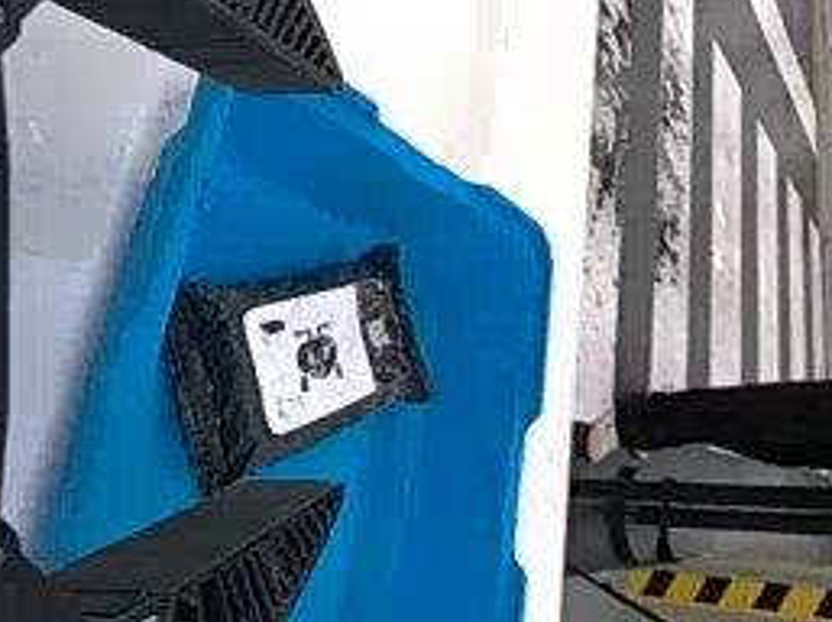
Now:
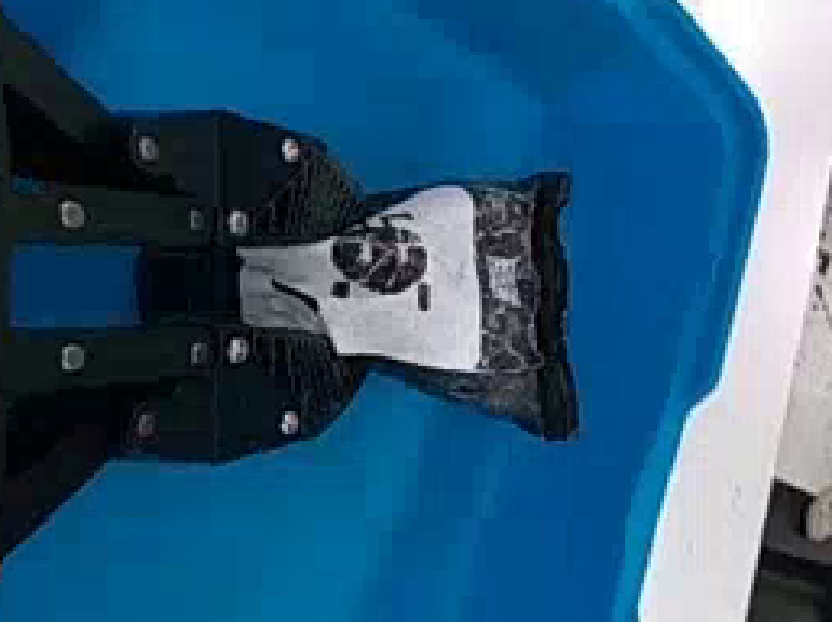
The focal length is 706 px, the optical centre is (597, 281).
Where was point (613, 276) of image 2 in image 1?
[465, 353]
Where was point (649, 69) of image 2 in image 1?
[477, 225]
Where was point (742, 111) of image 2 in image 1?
[536, 238]
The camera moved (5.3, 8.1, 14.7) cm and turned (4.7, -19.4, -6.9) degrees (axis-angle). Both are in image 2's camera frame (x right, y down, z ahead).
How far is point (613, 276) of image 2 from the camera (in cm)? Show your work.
In image 1: (465, 353)
Lens distortion: small
Corrected for the turn = (465, 353) rotated by (-4.7, 19.4, 6.9) degrees = (695, 410)
Parallax in y = 410 - 276 = 134 px
Pixels from centre = 410 - 281 = 129 px
Depth = (focal length · move down - pixels from centre · move ahead) / parallax = (706 · 8.1 - 129 · 14.7) / 134 = (5718.6 - 1896.3) / 134 = 3822.3 / 134 = 28.5 cm
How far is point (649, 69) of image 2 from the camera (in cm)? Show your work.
In image 1: (477, 225)
Lens distortion: small
Corrected for the turn = (477, 225) rotated by (-4.7, 19.4, 6.9) degrees = (722, 284)
Parallax in y = 284 - 69 = 215 px
Pixels from centre = 284 - 281 = 3 px
Depth = (focal length · move down - pixels from centre · move ahead) / parallax = (706 · 8.1 - 3 · 14.7) / 215 = (5718.6 - 44.1) / 215 = 5674.5 / 215 = 26.4 cm
